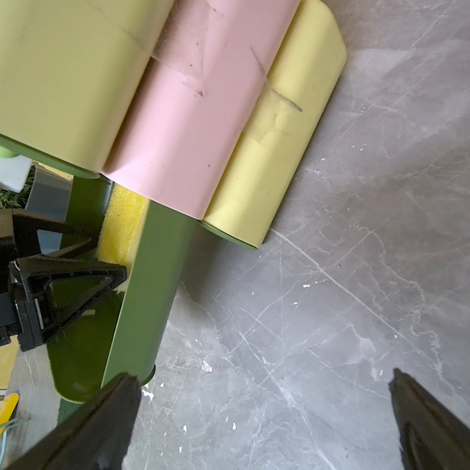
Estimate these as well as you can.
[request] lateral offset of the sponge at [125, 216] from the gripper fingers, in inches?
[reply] 5.2 inches to the left
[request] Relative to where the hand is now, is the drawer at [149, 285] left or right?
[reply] left
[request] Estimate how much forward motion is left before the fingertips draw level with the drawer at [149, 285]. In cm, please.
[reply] 8.4 centimetres
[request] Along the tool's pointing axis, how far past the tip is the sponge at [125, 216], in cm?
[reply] 17.5 centimetres
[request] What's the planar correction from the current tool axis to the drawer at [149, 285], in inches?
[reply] 2.9 inches to the left, 0.8 inches down
